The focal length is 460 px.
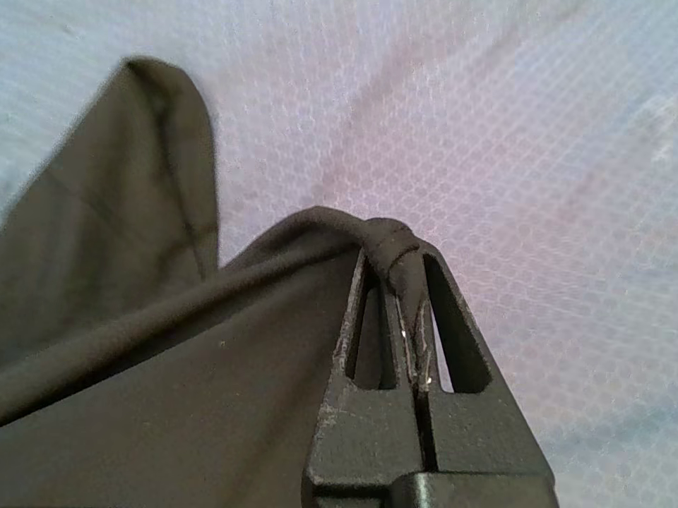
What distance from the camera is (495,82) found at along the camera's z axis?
0.243 meters

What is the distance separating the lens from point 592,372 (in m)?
0.202

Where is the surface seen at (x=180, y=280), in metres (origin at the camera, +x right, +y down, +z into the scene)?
(-0.072, 0.012, 0.214)

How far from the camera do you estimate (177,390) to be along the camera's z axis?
19.2 centimetres

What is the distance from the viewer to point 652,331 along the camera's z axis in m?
0.206

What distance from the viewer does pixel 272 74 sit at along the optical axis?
0.833 ft

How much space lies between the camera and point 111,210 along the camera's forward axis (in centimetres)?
21.7

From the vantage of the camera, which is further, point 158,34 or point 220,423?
point 158,34

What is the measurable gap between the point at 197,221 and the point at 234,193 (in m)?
0.026

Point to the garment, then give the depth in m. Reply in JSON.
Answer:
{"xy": [116, 352], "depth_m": 0.200}

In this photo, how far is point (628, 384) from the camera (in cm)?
20.0

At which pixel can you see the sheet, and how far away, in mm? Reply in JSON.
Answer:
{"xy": [576, 177], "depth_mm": 227}

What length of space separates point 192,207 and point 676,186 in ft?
0.800

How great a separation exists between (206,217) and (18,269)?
8.4 cm

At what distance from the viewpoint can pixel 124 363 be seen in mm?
202

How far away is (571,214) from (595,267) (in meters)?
0.028

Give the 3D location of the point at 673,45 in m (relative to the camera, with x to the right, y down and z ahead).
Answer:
(0.183, -0.114, 0.242)
